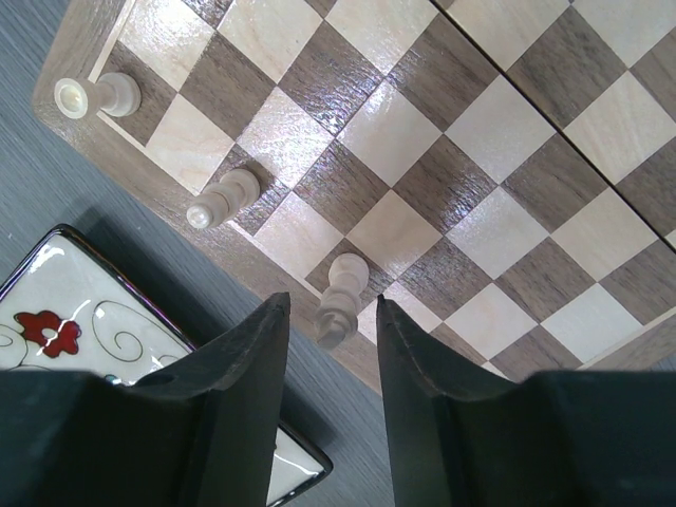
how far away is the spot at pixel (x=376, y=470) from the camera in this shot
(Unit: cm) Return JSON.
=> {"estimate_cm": 27.2}
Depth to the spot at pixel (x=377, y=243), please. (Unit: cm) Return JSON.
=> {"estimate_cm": 18.2}
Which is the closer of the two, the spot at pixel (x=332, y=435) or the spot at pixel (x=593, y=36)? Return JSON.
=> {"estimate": "spot at pixel (x=593, y=36)"}
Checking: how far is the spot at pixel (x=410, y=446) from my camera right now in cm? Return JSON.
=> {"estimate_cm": 7.9}
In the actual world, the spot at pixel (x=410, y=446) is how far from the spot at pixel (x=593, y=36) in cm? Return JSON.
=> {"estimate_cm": 14.7}
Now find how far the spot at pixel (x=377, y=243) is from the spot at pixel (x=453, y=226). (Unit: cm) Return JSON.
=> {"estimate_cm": 3.3}
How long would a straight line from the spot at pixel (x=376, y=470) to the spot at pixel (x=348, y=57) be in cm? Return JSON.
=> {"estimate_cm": 24.8}
